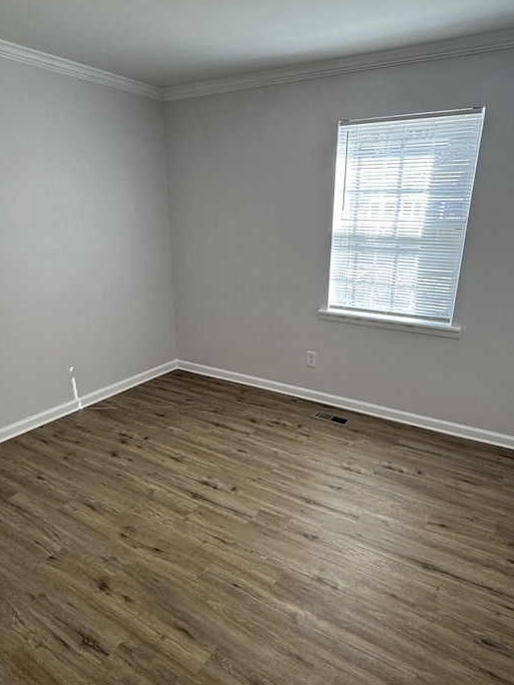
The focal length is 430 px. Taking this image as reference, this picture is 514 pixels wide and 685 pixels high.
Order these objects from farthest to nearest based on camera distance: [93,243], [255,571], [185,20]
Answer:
[93,243], [185,20], [255,571]

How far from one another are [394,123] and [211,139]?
4.82 feet

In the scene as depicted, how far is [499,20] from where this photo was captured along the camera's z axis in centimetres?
234

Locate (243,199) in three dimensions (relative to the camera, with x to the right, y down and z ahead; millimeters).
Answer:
(-116, -1141, 3601)

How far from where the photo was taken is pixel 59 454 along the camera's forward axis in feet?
9.18

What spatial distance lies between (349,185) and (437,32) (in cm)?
93

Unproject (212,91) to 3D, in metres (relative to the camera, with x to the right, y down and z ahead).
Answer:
(-0.35, -1.93, 3.52)

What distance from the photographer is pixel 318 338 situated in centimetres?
351

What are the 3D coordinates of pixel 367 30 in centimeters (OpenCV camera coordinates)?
(59, -166, 247)

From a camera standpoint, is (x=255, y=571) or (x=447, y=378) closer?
(x=255, y=571)

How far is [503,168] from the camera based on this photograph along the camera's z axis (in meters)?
2.63

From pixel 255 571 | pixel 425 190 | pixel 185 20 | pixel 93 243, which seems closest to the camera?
pixel 255 571

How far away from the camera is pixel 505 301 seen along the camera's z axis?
2745mm

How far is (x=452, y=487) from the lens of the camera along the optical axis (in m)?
2.47

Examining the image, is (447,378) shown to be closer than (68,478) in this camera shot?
No

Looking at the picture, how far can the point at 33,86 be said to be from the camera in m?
2.87

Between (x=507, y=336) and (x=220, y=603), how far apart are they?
2.32m

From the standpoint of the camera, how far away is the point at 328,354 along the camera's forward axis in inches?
137

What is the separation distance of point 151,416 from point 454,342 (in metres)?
2.26

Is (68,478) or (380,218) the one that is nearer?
(68,478)

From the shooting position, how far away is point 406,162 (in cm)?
291

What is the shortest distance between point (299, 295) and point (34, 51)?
2.32 metres

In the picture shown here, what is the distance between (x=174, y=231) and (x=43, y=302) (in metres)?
1.42
